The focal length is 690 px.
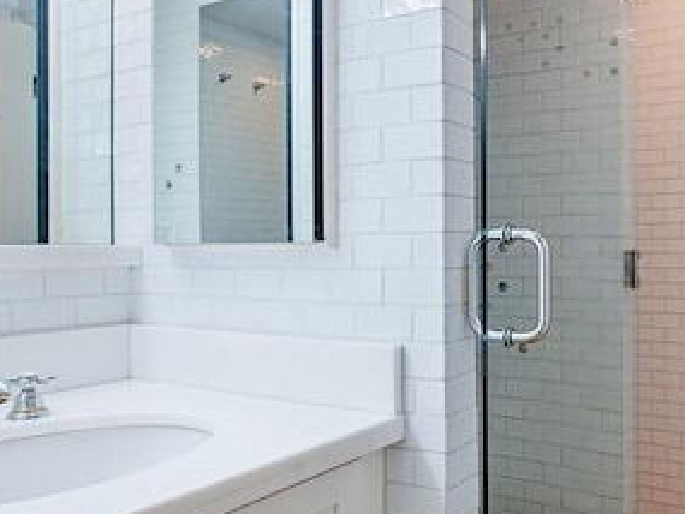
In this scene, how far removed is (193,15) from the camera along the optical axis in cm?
153

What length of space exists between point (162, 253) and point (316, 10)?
0.66m

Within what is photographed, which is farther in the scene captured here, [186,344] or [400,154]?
[186,344]

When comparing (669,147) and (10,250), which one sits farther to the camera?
(669,147)

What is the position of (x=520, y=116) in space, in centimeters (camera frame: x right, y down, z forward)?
(36, -29, 136)

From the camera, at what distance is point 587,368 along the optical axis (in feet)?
5.42

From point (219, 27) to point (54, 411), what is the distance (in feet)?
2.59

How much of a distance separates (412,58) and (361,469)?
0.70 meters

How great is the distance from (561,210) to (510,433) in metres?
0.52

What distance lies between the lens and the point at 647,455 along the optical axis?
8.54 ft

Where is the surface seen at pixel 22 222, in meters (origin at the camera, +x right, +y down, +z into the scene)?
(-0.63, -0.07, 1.62)

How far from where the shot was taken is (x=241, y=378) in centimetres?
143

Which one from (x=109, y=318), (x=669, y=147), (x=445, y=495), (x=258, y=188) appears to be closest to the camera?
(x=445, y=495)

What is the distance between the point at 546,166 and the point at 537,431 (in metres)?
0.57

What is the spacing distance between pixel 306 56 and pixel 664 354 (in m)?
1.97

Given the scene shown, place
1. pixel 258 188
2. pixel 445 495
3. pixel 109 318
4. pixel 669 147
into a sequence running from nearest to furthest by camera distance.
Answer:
pixel 445 495
pixel 258 188
pixel 109 318
pixel 669 147

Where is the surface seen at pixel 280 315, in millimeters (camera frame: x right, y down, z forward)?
(-107, 114, 1405)

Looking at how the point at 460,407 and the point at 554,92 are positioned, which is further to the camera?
the point at 554,92

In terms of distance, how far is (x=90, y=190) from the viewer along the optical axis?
5.64 ft

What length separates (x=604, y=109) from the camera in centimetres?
172

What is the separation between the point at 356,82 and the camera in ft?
4.17

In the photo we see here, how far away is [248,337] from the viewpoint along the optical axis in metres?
1.43

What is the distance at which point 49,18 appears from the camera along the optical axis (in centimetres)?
167
